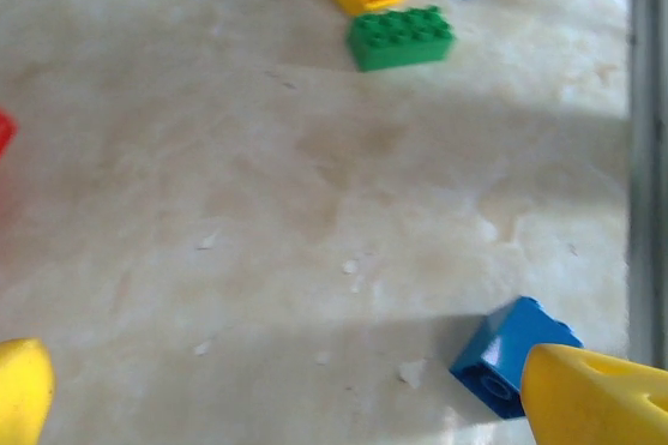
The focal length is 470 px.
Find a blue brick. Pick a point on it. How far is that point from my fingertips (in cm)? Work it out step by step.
Where the fingertips would meet: at (287, 366), depth ~ 9.4 cm
Blue brick: at (489, 365), depth ~ 19.2 cm
Ahead = object depth - fingertip depth = 19.2 - 9.4 = 9.8 cm
Right of the fingertips ~ 8.4 cm
Down from the fingertips ~ 3.5 cm
Distance = sqrt(ahead**2 + right**2 + down**2) = sqrt(9.8**2 + 8.4**2 + 3.5**2) = 13.4 cm
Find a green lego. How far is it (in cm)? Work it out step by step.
Location: (389, 40)
Edge pixels: (349, 45), (451, 30)
Span in pixels = sqrt((451 - 349)**2 + (45 - 30)**2) = 103 px
Real span ~ 6.5 cm
Depth = focal length * real span / span in pixels = 470 * 6.5 / 103 = 29.7 cm
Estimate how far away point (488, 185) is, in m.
0.27
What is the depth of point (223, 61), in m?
0.30
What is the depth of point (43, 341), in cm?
20.8
